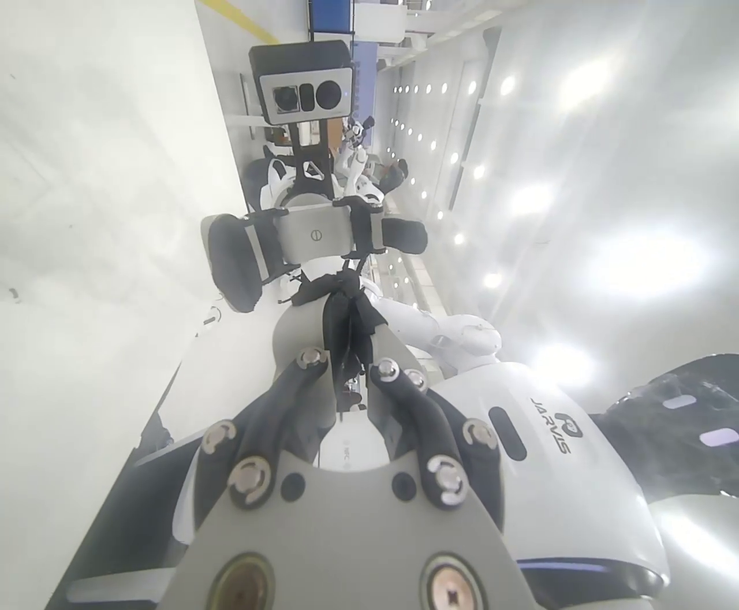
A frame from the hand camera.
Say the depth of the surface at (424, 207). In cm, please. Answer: 704.6
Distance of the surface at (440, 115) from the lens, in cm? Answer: 606.2
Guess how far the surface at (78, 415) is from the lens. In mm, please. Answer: 246
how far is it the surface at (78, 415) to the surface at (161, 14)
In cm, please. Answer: 52.8
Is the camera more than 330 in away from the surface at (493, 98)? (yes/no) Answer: no
